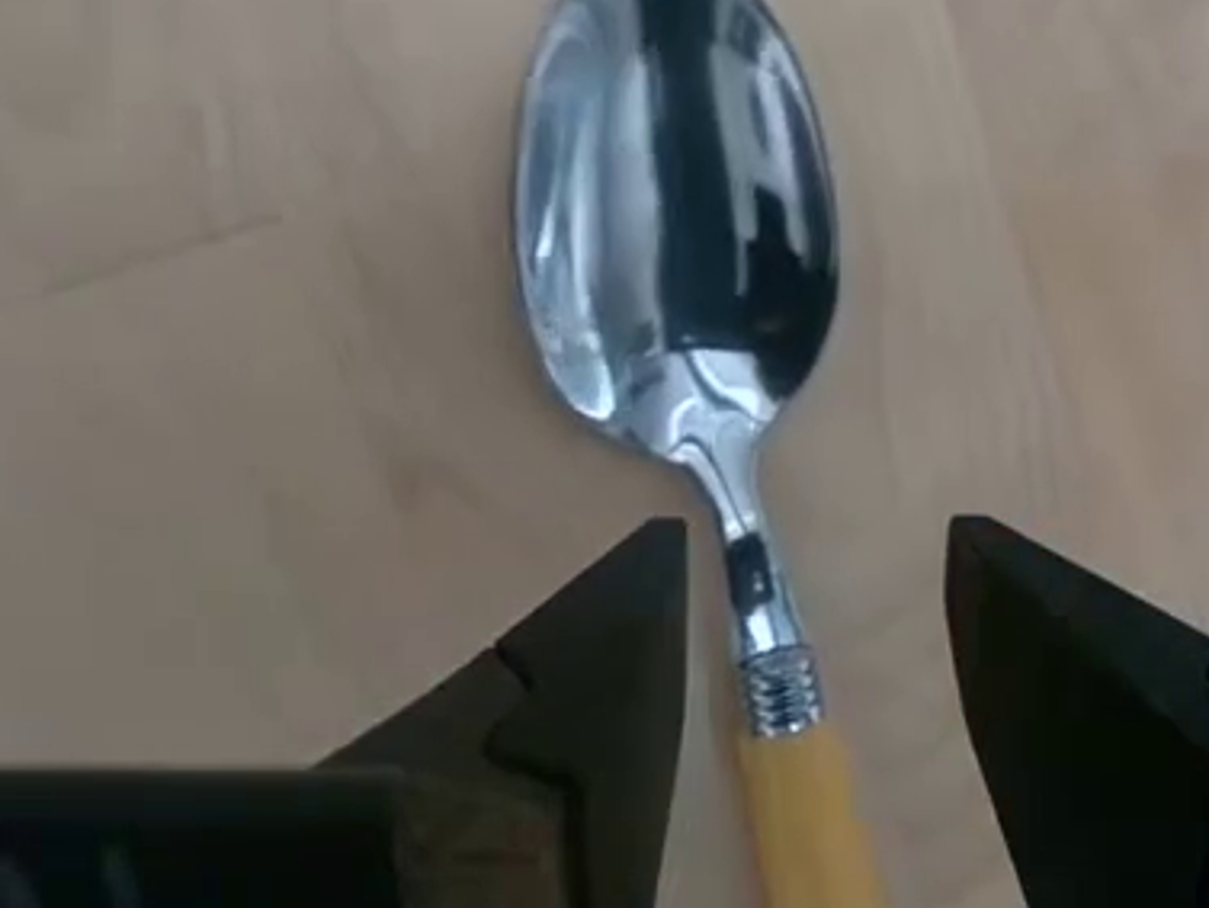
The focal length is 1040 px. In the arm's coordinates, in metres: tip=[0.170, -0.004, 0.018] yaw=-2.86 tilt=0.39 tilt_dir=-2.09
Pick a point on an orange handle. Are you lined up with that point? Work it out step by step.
Orange handle: at (809, 839)
Going straight down, the gripper lands at: (748, 506)
Gap right in the picture ≈ 0.009 m
Gap up in the picture ≈ -0.044 m
Picture right, in the arm's axes = (cos(yaw), sin(yaw)) = (cos(-2.86), sin(-2.86)) = (-0.961, -0.278)
Picture up, in the arm's axes = (-sin(yaw), cos(yaw)) = (0.278, -0.961)
Move = gap right × picture right + gap up × picture up = 0.009 × (-0.961, -0.278) + (-0.044) × (0.278, -0.961) = (-0.021, 0.040) m
Goal = tip + move = (0.170, -0.004) + (-0.021, 0.040) = (0.149, 0.036) m
Distance to move = √((-0.021)² + 0.040²) = 0.045 m
Lined up (within 0.02 m)? 0.045 ≥ 0.02, so no
